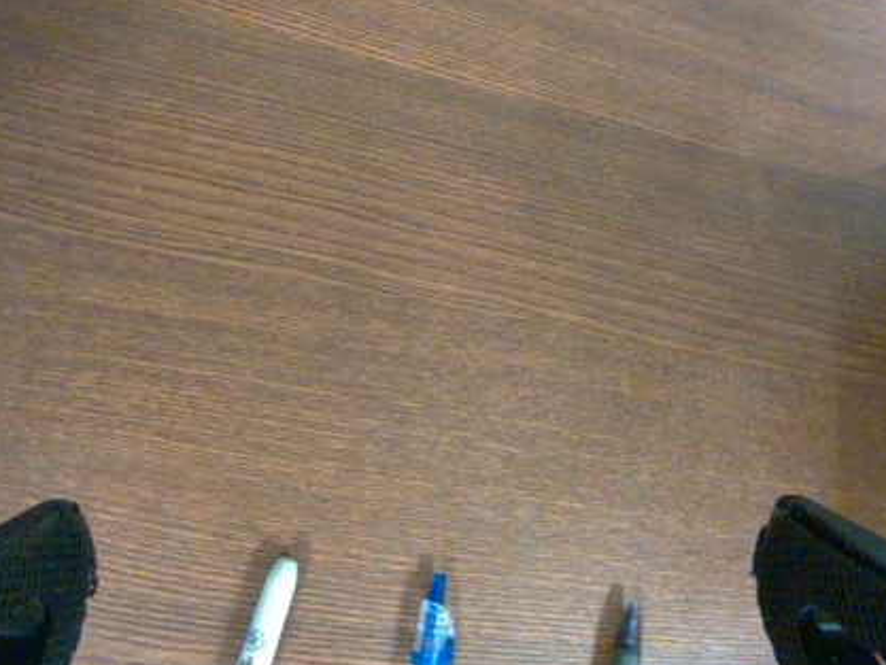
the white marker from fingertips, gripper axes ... 6 centimeters left, then 13 centimeters down, then 10 centimeters forward
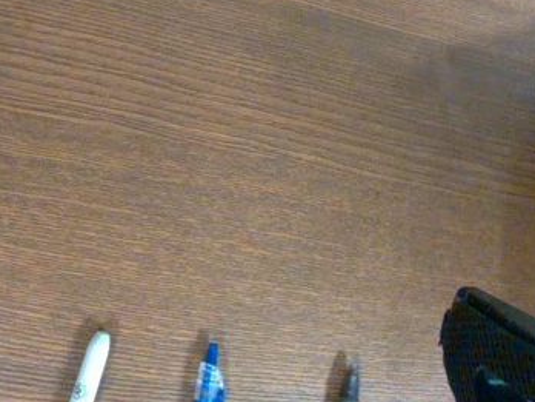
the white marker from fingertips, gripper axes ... 6 centimeters left, then 13 centimeters down, then 11 centimeters forward
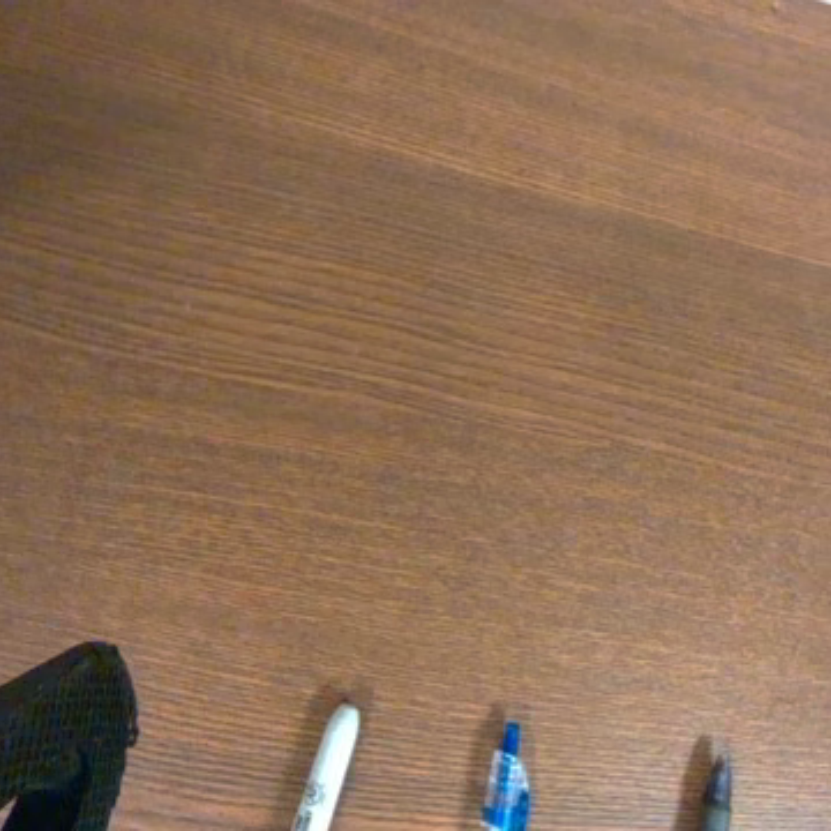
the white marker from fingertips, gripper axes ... 5 centimeters left, then 13 centimeters down, then 11 centimeters forward
